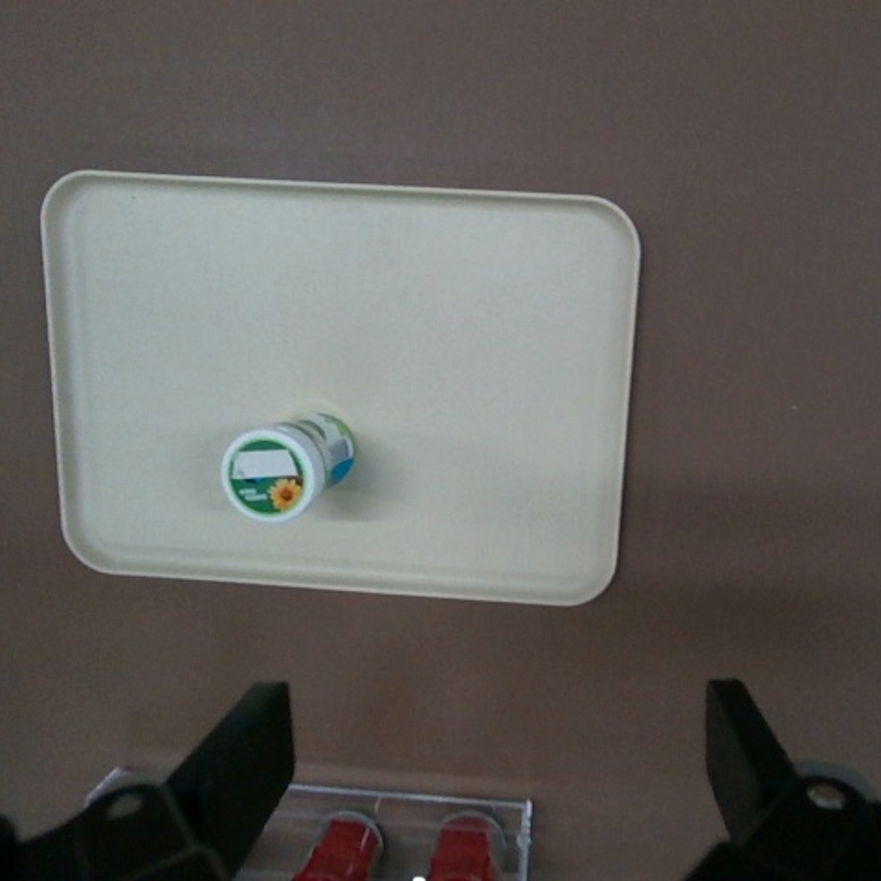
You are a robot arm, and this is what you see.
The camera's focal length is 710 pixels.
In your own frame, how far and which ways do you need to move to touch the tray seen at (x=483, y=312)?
Left by 1.3 in; up by 3.8 in; forward by 12.6 in
